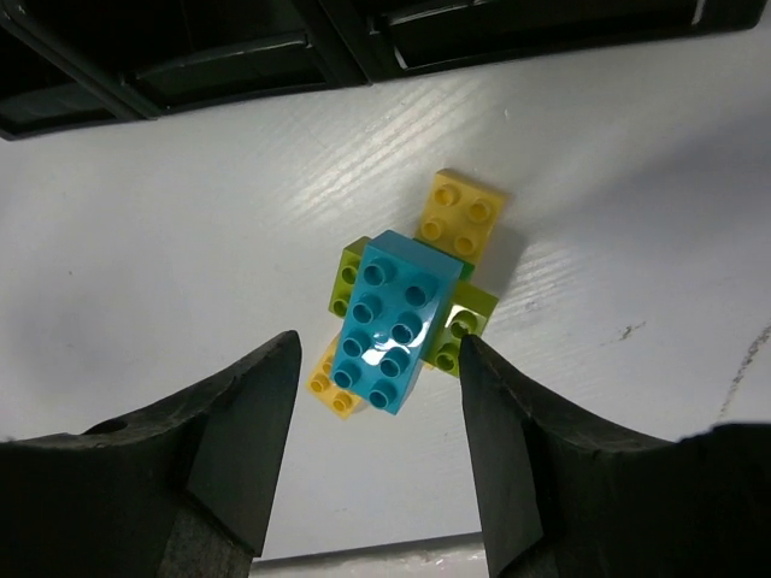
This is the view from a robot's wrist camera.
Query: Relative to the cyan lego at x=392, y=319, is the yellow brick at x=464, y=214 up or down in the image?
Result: up
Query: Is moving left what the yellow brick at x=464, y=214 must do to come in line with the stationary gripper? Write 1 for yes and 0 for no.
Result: 1
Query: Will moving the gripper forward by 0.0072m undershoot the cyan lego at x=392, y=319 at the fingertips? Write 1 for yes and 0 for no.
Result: 1
